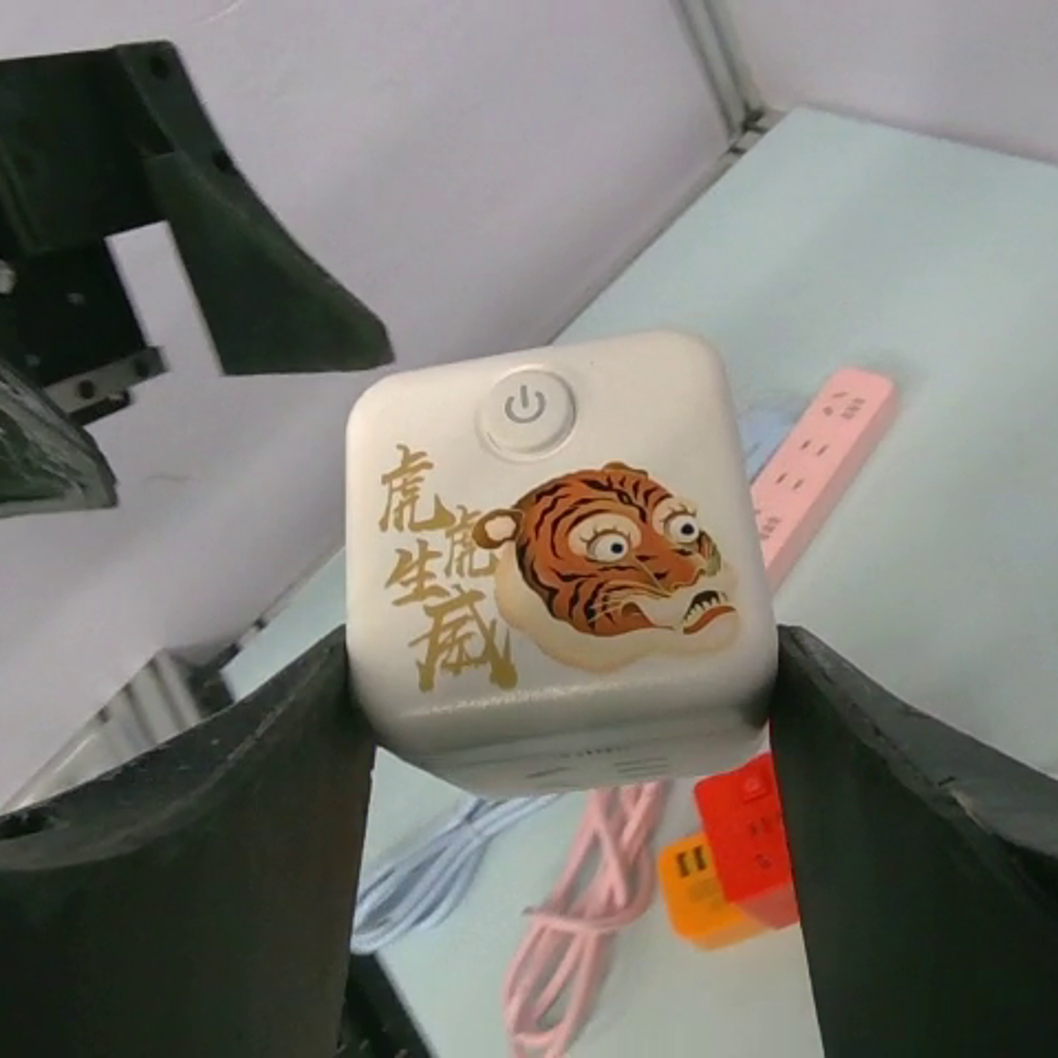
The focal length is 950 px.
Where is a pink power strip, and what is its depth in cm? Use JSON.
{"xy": [840, 428], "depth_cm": 60.0}
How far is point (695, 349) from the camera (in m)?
0.133
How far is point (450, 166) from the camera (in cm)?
77.1
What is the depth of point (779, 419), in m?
0.641
